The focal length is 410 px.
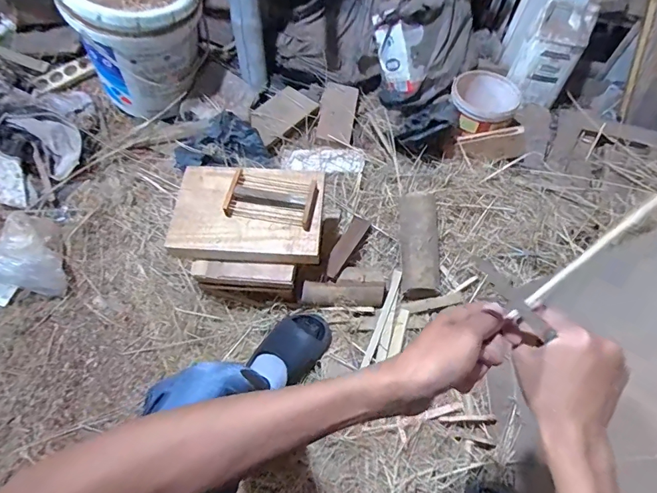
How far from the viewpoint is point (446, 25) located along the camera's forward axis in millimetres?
1138

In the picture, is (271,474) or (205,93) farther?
(205,93)

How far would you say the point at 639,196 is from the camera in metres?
0.930

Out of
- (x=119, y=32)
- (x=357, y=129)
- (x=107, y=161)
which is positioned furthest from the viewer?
(x=357, y=129)

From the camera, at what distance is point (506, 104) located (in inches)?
41.64

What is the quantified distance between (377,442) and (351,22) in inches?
44.15

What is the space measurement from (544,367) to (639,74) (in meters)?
1.112

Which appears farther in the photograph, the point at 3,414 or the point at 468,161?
the point at 468,161

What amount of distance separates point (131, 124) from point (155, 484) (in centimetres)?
102.9

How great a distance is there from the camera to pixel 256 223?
0.787 m

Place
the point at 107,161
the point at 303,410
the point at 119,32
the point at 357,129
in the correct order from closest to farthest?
1. the point at 303,410
2. the point at 119,32
3. the point at 107,161
4. the point at 357,129

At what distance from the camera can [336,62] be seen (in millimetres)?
1210

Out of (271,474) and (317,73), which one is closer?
(271,474)

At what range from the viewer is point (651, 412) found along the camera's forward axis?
55.2cm

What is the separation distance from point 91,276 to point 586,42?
1.395m

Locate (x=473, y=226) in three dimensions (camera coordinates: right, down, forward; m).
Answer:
(0.340, -0.047, 0.940)

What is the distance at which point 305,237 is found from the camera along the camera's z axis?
2.545 feet

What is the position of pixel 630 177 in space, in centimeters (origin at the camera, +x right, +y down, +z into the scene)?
(76.6, -17.5, 100.1)

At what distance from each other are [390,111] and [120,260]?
0.809 metres

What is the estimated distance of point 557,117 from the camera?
1.184 metres

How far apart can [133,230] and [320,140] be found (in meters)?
0.526

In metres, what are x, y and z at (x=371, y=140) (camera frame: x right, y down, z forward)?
(0.127, -0.306, 1.173)

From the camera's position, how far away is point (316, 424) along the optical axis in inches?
11.87
